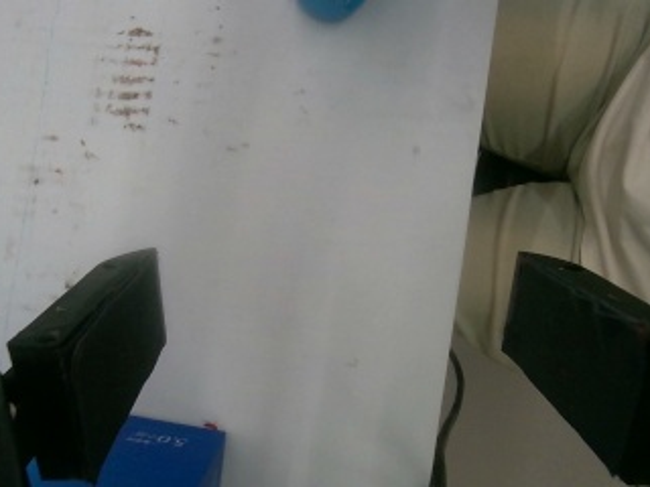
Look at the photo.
How far is pixel x=403, y=25 to the blue box at x=165, y=451?
a) 32 cm
b) 69 cm
c) 47 cm
d) 102 cm
Answer: a) 32 cm
Need depth of pixel x=409, y=412 from the camera.
a) 29 cm
b) 17 cm
c) 10 cm
d) 6 cm
Answer: a) 29 cm
depth from camera for pixel x=403, y=25
a) 30 cm
b) 55 cm
c) 17 cm
d) 101 cm
Answer: a) 30 cm
